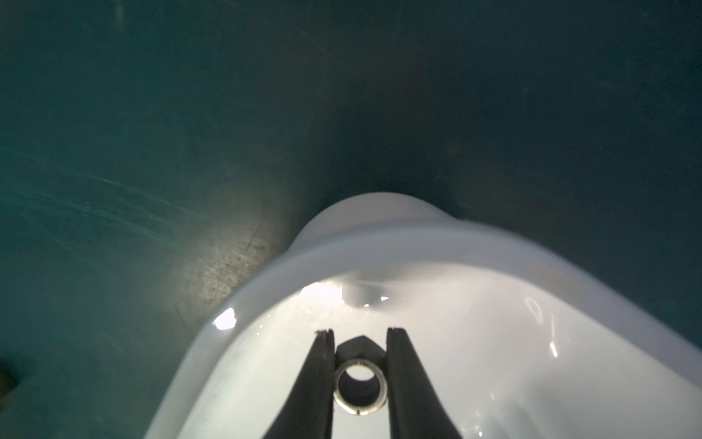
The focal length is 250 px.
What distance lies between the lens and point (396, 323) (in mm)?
120

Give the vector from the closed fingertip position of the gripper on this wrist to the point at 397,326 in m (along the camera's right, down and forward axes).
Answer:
(0.019, 0.000, 0.026)

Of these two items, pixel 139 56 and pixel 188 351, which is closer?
pixel 139 56

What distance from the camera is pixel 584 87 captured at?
9.3 cm

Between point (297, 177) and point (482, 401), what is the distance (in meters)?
0.148

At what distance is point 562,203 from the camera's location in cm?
10.5

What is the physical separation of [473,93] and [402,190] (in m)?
0.043

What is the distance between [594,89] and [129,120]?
0.180 meters

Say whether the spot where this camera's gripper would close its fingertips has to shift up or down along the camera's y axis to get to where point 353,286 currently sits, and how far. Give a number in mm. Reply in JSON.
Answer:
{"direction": "up", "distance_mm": 20}

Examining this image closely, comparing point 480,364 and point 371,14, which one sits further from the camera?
point 480,364

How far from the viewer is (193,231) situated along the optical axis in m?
0.108

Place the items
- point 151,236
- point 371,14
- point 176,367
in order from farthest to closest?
1. point 176,367
2. point 151,236
3. point 371,14

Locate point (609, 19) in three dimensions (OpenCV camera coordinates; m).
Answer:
(0.093, -0.065, 0.088)

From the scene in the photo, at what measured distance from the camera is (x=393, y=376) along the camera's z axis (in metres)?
0.071

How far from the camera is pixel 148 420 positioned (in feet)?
0.457

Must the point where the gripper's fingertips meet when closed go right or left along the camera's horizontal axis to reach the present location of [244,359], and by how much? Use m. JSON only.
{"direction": "left", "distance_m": 0.059}

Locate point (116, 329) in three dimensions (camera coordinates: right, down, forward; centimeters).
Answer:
(-11.6, 5.4, 12.2)

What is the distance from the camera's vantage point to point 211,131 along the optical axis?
97 millimetres

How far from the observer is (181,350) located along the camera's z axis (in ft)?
0.412

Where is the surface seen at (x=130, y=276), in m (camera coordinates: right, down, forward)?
(-0.102, 0.027, 0.114)

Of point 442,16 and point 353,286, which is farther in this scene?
point 353,286

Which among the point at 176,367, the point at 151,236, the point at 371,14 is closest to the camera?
the point at 371,14

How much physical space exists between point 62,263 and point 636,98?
251mm

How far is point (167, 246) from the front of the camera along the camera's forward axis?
0.110 m

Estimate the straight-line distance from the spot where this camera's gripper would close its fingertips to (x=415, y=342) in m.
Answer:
0.042

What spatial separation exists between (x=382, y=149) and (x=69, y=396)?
0.206 m

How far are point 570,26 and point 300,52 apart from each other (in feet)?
0.321
